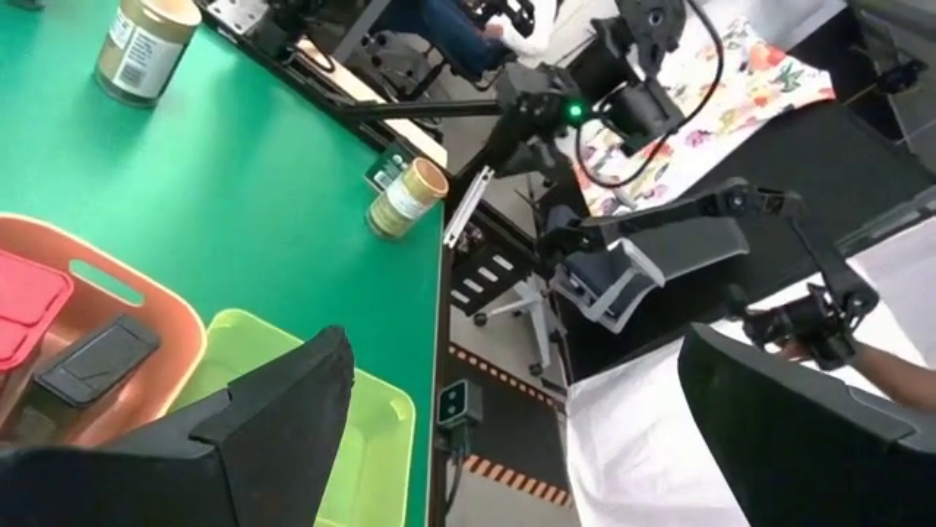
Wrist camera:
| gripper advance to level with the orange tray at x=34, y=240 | 17.2 centimetres. |
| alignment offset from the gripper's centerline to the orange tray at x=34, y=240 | 27.3 centimetres left, 2.5 centimetres down. |
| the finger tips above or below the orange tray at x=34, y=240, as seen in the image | Below. |
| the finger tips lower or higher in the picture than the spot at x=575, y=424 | Higher. |
